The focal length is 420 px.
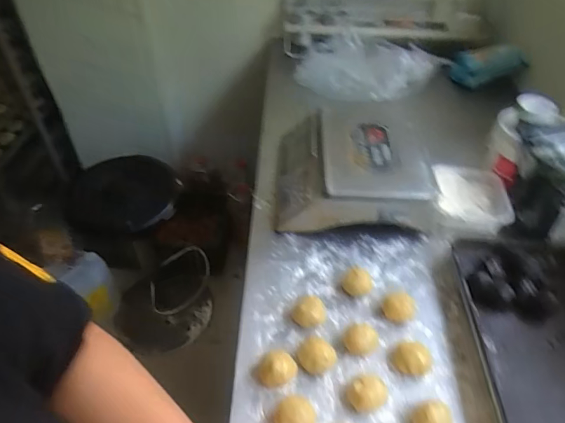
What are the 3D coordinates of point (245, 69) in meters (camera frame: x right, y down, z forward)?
(-0.153, -0.590, 1.758)

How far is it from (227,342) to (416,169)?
108.6 cm

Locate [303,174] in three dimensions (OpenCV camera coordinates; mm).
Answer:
(45, -81, 930)

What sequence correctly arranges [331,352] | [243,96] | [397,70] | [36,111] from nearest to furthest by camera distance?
1. [331,352]
2. [397,70]
3. [36,111]
4. [243,96]

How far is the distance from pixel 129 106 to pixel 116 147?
0.276 metres

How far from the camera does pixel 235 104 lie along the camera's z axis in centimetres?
190.9

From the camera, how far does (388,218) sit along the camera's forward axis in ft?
2.801

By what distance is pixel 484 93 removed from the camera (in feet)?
4.371

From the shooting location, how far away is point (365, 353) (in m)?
0.693

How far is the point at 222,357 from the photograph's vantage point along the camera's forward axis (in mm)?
1615

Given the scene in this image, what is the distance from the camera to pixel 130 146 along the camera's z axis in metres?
2.178

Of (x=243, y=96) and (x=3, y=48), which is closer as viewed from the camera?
(x=3, y=48)

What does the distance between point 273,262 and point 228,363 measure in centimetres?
92.3

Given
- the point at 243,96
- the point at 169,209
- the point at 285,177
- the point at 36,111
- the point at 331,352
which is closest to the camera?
the point at 331,352

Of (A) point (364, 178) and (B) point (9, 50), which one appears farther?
(B) point (9, 50)

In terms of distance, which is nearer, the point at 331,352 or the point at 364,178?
the point at 331,352

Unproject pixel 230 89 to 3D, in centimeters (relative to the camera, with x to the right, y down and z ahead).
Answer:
(-23.6, -55.0, 191.3)

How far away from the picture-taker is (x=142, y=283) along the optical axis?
1.705m

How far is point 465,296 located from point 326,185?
326 mm

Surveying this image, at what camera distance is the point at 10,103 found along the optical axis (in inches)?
55.82

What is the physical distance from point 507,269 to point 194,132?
63.37 inches

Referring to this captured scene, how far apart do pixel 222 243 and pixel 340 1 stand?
103.2 centimetres

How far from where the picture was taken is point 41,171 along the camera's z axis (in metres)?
1.718
